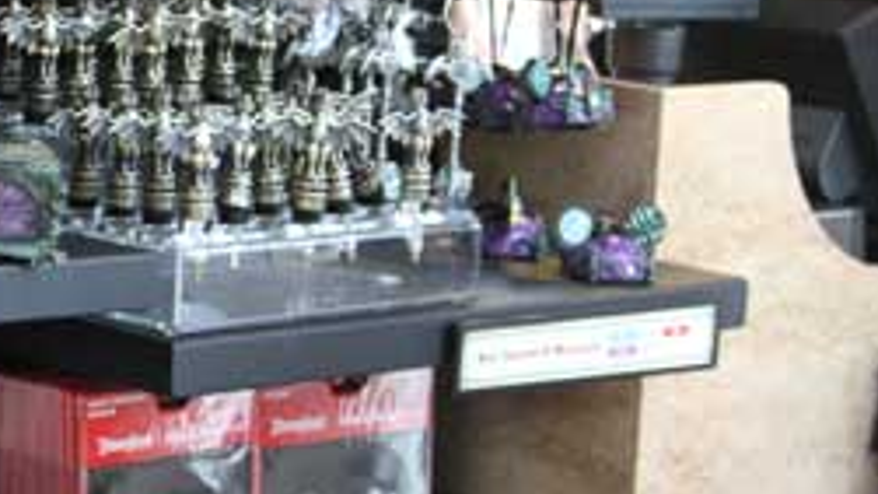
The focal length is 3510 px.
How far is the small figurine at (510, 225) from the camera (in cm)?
327.5
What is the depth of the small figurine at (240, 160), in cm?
292.8
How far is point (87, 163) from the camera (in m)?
2.926
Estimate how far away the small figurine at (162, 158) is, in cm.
289.8
